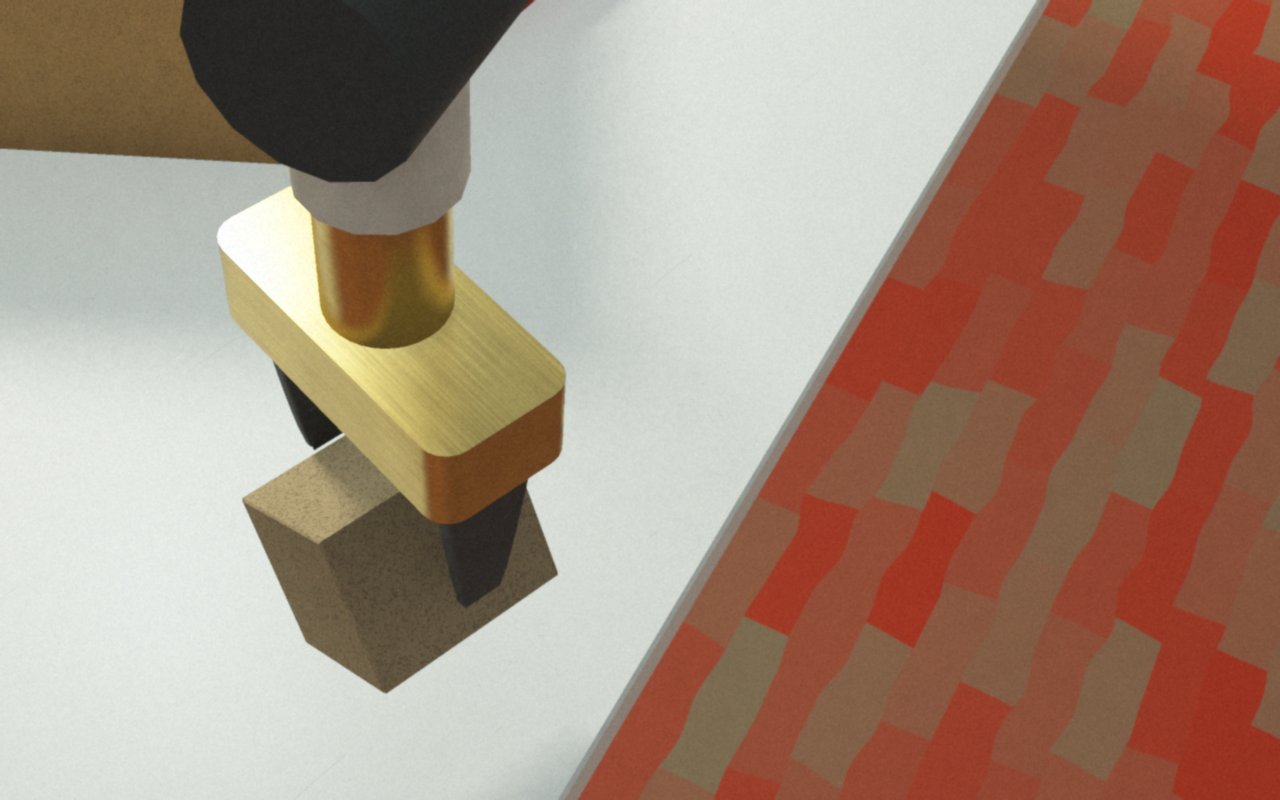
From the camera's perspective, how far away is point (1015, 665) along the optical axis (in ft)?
6.300

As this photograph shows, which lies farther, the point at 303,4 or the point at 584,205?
the point at 584,205

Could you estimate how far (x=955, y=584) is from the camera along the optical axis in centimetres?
197.5

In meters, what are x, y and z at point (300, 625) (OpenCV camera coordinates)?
(-0.136, 0.091, 0.784)

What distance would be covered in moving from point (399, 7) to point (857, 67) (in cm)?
65.4

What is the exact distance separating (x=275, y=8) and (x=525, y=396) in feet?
0.558

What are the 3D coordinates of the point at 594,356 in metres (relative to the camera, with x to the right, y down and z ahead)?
(-0.023, -0.022, 0.981)

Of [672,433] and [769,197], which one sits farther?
[769,197]

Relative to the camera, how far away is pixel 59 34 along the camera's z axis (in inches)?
38.41

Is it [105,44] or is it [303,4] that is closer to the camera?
[303,4]

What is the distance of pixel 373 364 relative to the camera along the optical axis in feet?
2.121

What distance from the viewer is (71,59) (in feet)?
3.243

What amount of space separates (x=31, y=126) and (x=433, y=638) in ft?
1.419

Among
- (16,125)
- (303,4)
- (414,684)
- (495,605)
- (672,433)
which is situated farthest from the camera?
(16,125)

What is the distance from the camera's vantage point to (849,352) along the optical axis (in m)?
2.160

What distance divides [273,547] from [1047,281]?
1.629 m

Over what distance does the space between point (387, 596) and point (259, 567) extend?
6.66 inches

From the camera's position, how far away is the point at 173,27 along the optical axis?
97.3 centimetres

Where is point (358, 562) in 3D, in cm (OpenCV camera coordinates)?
(-10.4, 6.0, 72.3)

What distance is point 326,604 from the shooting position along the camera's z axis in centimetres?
74.2

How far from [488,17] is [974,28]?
0.672m

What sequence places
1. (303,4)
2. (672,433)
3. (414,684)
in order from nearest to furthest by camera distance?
1. (303,4)
2. (414,684)
3. (672,433)

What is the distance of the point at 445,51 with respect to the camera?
53.4 centimetres
